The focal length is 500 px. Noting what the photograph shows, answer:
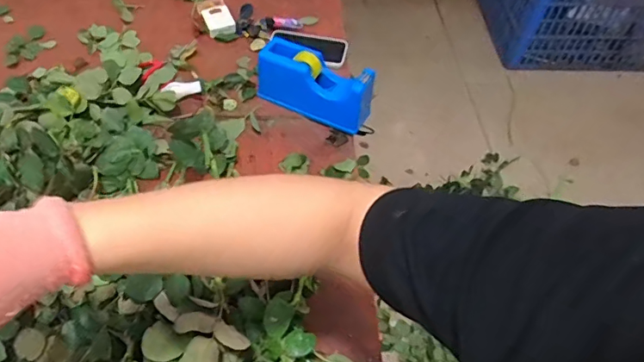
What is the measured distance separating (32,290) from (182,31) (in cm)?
93.2

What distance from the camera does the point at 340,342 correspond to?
645 mm

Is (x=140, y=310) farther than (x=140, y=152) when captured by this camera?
No

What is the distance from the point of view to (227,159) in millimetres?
798

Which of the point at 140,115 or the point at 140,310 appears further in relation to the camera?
the point at 140,115

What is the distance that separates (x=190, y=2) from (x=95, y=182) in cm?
59.7

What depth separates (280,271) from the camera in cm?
35.1

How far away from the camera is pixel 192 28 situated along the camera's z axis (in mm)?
1063

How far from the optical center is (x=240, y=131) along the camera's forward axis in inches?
34.00

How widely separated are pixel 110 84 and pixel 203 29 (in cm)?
25.0

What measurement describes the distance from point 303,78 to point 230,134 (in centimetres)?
16.1

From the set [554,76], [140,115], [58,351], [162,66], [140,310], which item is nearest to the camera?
[140,310]

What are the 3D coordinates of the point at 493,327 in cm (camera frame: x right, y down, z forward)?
(9.1, 8.0, 28.9)

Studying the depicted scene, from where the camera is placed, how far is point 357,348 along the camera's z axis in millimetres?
641

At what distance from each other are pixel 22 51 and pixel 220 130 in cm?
50.4

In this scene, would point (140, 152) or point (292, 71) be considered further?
point (292, 71)

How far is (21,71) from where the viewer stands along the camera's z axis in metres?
0.95

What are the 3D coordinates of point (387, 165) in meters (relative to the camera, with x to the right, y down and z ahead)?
(0.251, -0.065, 2.092)

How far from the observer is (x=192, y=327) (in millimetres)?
509

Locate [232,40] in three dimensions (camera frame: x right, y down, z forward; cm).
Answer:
(-19.5, -30.3, 104.9)

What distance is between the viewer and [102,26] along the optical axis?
1.01 metres

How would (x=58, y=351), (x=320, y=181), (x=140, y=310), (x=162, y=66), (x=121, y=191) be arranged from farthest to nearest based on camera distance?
(x=162, y=66), (x=121, y=191), (x=58, y=351), (x=140, y=310), (x=320, y=181)

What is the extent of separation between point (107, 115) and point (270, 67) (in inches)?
11.79
